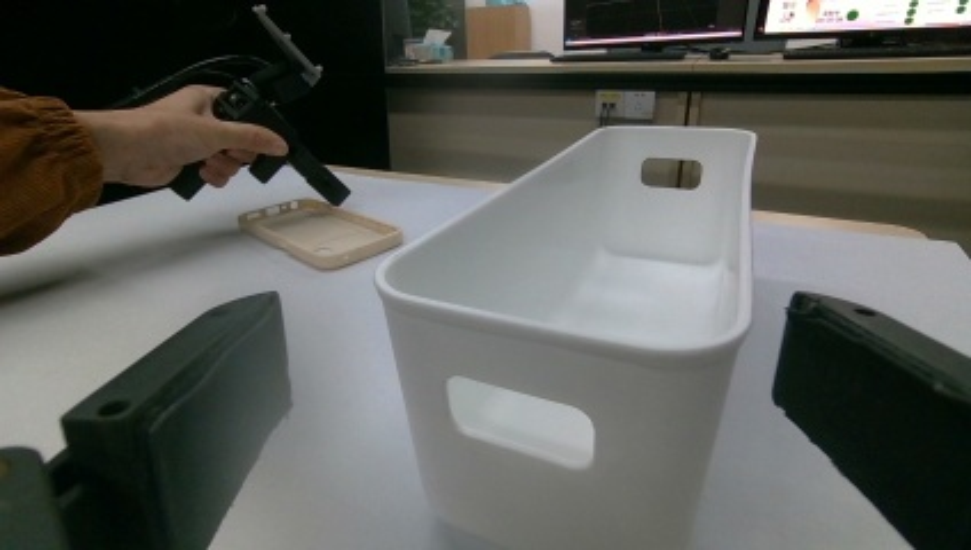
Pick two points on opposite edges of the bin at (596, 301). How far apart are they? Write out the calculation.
Real size ≈ 8.9 cm
Opposite edges: (390, 338), (743, 338)
Size in pixels = 743 - 390 = 353 px
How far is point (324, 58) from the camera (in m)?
1.475
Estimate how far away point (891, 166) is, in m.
1.260
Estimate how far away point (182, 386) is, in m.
0.061
